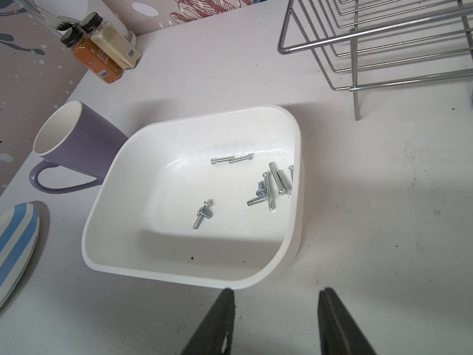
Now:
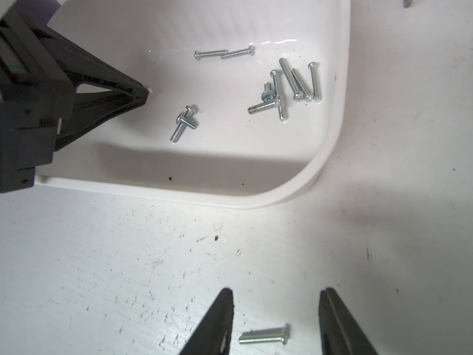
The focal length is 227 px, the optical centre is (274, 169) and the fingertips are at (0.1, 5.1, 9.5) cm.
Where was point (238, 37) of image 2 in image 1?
[241, 148]
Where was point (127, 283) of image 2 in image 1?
[159, 345]
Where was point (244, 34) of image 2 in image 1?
[245, 146]
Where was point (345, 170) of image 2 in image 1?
[317, 248]
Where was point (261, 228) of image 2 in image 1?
[257, 298]
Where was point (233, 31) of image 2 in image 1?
[237, 144]
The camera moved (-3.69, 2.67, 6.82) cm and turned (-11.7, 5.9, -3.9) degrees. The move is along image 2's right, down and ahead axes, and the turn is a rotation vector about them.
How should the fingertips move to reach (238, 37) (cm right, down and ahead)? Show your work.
Match in image 1: (241, 148)
Lens distortion: small, but non-square pixels can throw off triangulation
Depth by eye ≈ 21.8 cm
Right of the camera ≈ -3.4 cm
Down from the camera ≈ -11.8 cm
From the fingertips = (right, down, depth) − fingertips = (-3.4, -11.8, 21.8) − (0.1, 5.1, 9.5) = (-3.5, -16.9, 12.3) cm
Between the fingers? no
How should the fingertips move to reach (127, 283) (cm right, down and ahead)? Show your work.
Match in image 1: (159, 345)
Lens distortion: small
With the camera's turn undone = (159, 345) rotated by (11.7, -5.9, 3.9) degrees = (135, 280)
Shift in x = 135 − 127 = 8 px, too small to triangulate
Depth by eye ≈ 18.3 cm
Right of the camera ≈ -11.8 cm
Down from the camera ≈ 8.6 cm
From the fingertips = (right, down, depth) − fingertips = (-11.8, 8.6, 18.3) − (0.1, 5.1, 9.5) = (-11.9, 3.5, 8.8) cm
Between the fingers? no
